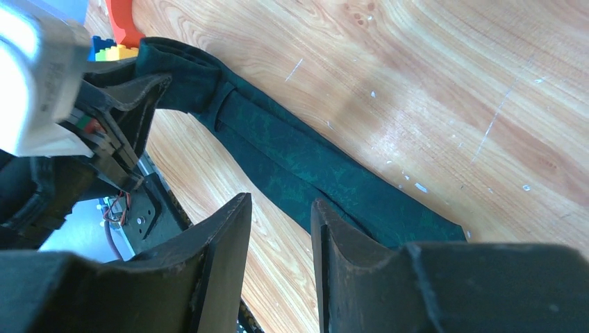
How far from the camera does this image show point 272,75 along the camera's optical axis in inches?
10.04

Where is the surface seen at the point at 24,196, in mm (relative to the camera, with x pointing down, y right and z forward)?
(16, -135, 149)

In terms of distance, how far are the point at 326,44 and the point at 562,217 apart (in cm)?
17.8

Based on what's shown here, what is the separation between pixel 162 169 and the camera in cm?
37.2

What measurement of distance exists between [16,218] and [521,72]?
27.0cm

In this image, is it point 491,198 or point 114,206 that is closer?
point 491,198

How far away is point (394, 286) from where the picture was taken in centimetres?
3.9

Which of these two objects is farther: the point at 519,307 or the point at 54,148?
the point at 54,148

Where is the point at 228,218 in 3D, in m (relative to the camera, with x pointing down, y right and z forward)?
(0.020, -0.023, 0.108)

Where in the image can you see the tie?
(312, 167)

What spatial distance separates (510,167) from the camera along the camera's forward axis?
16.4cm

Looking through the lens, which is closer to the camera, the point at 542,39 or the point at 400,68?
the point at 542,39

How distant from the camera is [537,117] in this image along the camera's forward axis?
0.15m

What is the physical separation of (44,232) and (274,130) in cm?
16.3

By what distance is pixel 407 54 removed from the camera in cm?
19.0

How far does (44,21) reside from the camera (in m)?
0.09

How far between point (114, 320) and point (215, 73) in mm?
259

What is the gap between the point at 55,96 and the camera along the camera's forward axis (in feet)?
0.34
